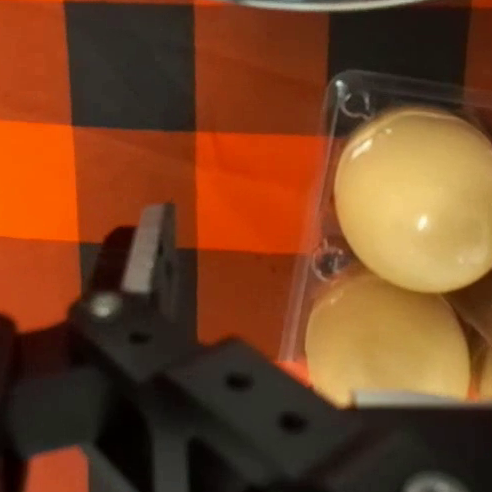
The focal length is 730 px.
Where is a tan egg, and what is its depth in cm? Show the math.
Pixel: (423, 193)
Edge pixels: (370, 121), (476, 279)
Apparent size = sqrt((476 - 370)^2 + (279 - 121)^2) = 190 px
True size ≈ 4.7 cm
Depth = focal length * true size / apparent size = 730 * 4.7 / 190 = 18.1 cm
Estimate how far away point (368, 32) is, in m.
0.218
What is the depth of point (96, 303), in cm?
11.6
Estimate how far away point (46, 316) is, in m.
0.259
